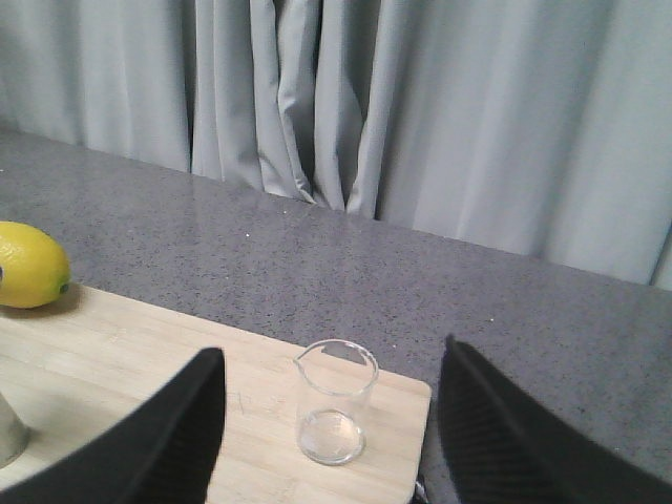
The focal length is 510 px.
Q: Let me know the depth of the lemon @ (x=34, y=261). (Unit: millimetres) Format: JSON
A: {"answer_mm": 389}
Q: lateral delta fingertips to the lemon @ (x=34, y=261)
(Unit: millimetres) Format: JSON Use signs: + is left.
A: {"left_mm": 226}
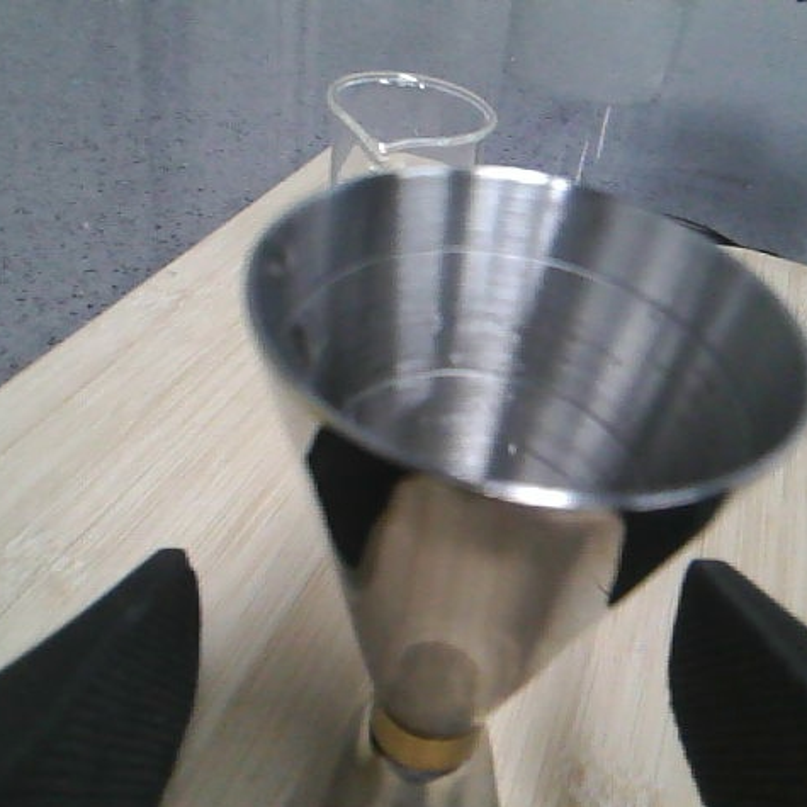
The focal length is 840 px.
Q: Let me know the depth of the jigger @ (x=539, y=374). (Unit: millimetres) Format: JSON
A: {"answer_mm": 93}
Q: lateral delta fingertips to the jigger @ (x=539, y=374)
(Unit: millimetres) Format: JSON Use signs: + is left.
A: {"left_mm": -11}
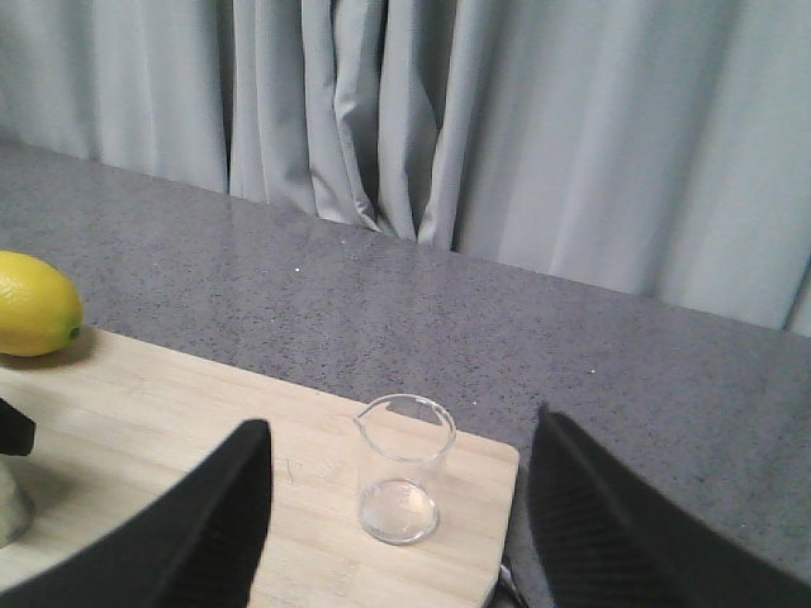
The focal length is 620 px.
Q: Let me know the depth of the lemon @ (x=41, y=304). (Unit: millimetres) Format: JSON
A: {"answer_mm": 388}
Q: lateral delta fingertips to the lemon @ (x=41, y=304)
(Unit: millimetres) Format: JSON Positive means left.
A: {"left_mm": 225}
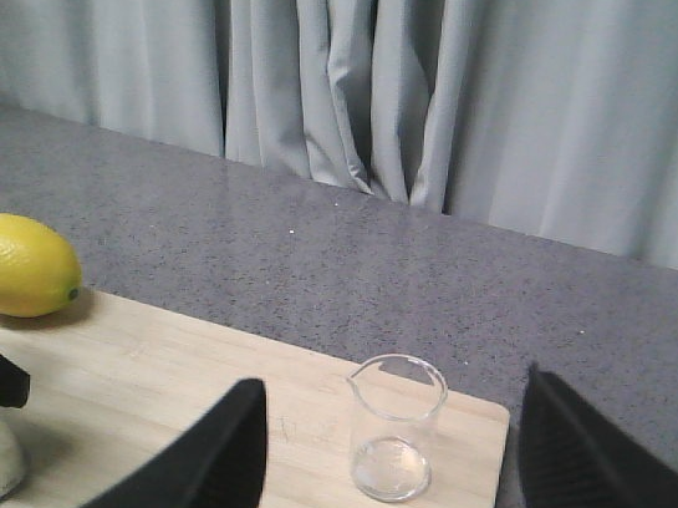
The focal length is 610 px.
Q: Let me know the depth of the lemon @ (x=40, y=265). (Unit: millimetres) Format: JSON
A: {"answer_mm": 388}
Q: lateral delta fingertips to the lemon @ (x=40, y=265)
(Unit: millimetres) Format: JSON Count left as positive.
A: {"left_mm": 225}
